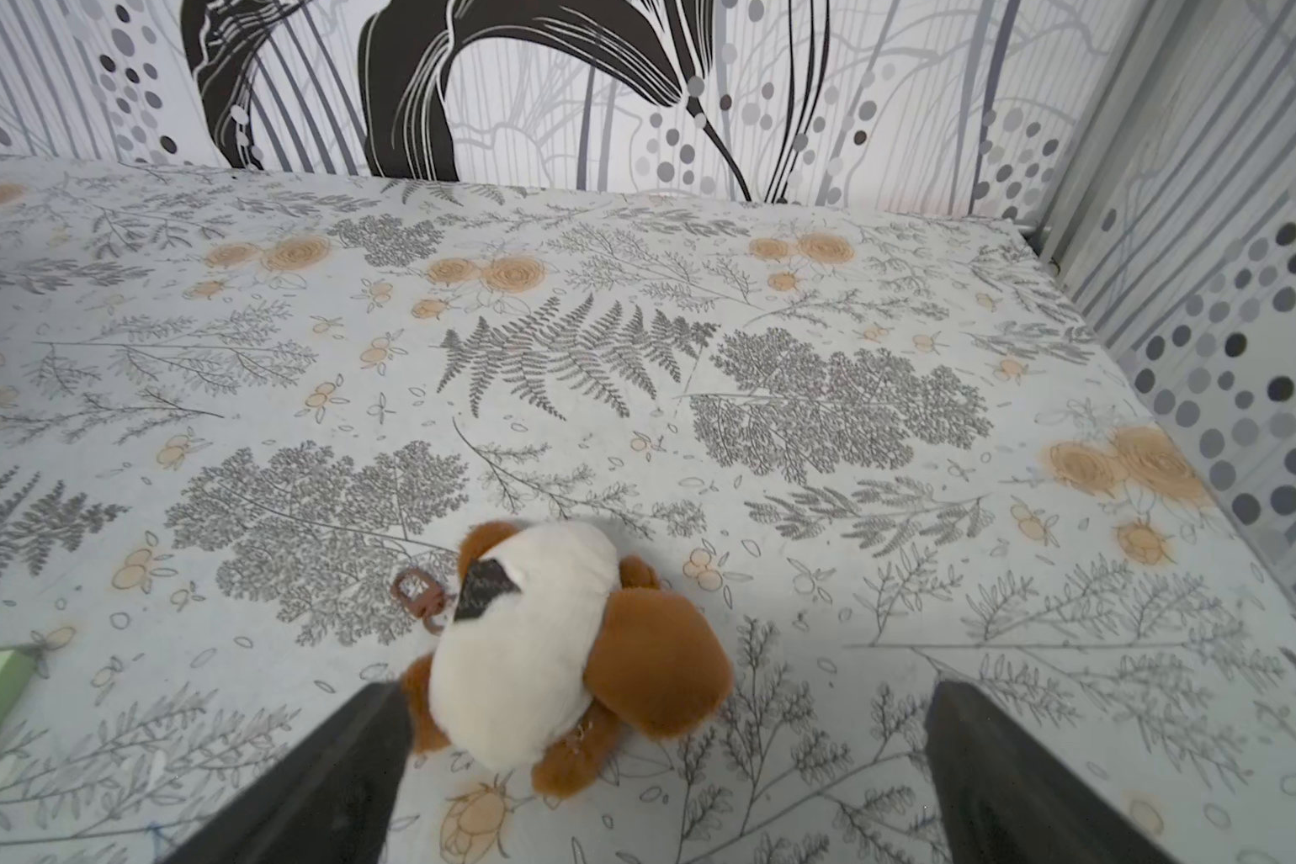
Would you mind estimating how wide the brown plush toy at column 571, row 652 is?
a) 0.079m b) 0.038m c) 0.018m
a
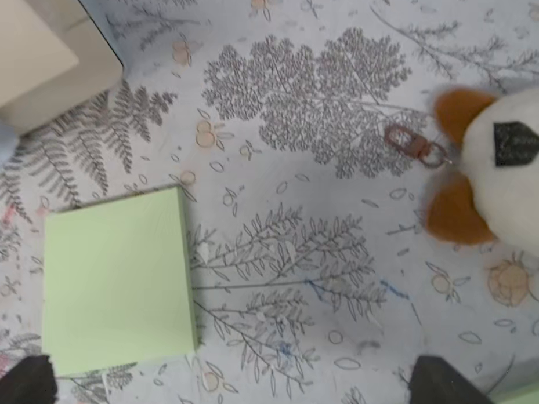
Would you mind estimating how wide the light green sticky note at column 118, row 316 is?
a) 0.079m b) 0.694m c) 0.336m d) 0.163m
a
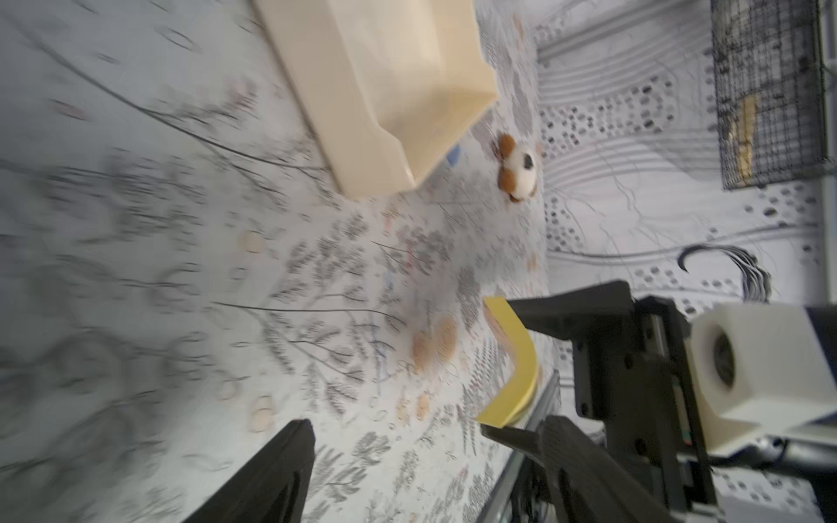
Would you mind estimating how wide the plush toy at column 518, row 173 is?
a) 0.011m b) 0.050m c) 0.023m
b
